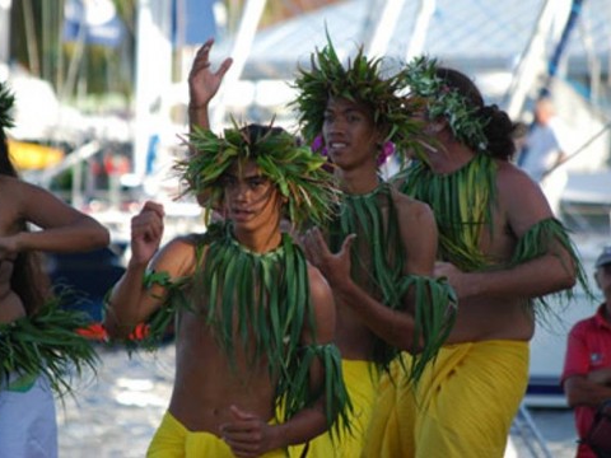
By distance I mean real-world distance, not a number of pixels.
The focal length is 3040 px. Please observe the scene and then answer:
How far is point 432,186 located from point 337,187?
1.65 meters

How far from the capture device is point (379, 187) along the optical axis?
389 inches

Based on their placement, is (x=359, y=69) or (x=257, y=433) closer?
(x=257, y=433)

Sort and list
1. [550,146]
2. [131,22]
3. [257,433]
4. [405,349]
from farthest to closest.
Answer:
1. [131,22]
2. [550,146]
3. [405,349]
4. [257,433]

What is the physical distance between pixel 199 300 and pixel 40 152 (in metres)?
48.2

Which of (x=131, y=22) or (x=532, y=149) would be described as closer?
(x=532, y=149)

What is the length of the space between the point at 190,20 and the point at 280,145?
85.8ft

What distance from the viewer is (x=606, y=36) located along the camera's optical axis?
30.7 meters

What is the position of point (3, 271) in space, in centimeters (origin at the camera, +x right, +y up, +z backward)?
(-102, -14, -1020)

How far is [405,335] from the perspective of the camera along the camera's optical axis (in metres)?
9.49

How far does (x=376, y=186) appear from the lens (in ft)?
32.6

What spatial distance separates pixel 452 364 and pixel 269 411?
224 centimetres

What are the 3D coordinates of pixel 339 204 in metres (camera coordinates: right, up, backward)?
(0.10, 0.08, -9.23)

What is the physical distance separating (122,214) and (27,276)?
22.7 metres

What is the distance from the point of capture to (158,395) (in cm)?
2214

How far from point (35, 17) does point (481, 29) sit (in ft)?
117

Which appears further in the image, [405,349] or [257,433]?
[405,349]

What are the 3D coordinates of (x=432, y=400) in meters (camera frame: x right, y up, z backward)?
(0.44, -0.60, -10.58)

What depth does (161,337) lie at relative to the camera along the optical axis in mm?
8740

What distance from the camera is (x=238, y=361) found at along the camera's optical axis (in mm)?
8447

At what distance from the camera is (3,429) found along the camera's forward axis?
988cm

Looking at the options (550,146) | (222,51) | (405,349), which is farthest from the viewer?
(222,51)

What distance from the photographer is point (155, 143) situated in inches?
1214
